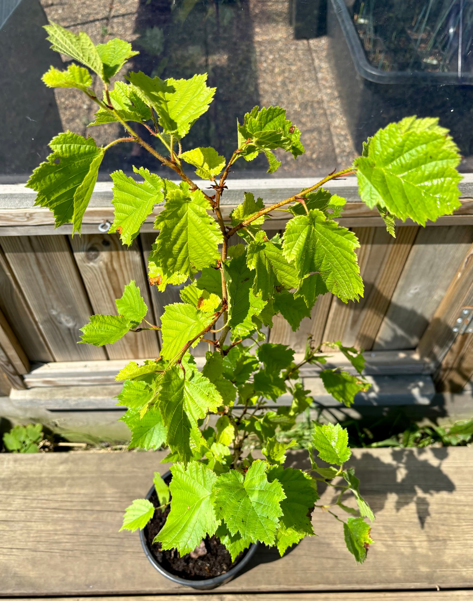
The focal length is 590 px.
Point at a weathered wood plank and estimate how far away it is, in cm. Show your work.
Location: (111, 284)
Edges: (94, 235), (142, 357)
Apparent size = √((142 − 94)² + (357 − 235)²) = 131 px
Actual size ≈ 26.2 cm
Distance from the camera = focal length × actual size ÷ apparent size = 590 × 26.2 ÷ 131 = 118.0 cm
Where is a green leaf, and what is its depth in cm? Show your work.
Location: (410, 170)
Edges: (370, 138), (455, 209)
Apparent size = √((455 − 370)² + (209 − 138)²) = 111 px
Actual size ≈ 10.6 cm
Distance from the camera = focal length × actual size ÷ apparent size = 590 × 10.6 ÷ 111 = 56.3 cm
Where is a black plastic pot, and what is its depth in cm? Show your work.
Location: (195, 582)
Edges: (140, 536), (234, 577)
Apparent size = √((234 − 140)² + (577 − 536)²) = 103 px
Actual size ≈ 17.7 cm
Distance from the camera = focal length × actual size ÷ apparent size = 590 × 17.7 ÷ 103 = 101.4 cm
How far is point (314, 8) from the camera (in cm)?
100.7
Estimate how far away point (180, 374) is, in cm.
73.0
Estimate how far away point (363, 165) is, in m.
0.58
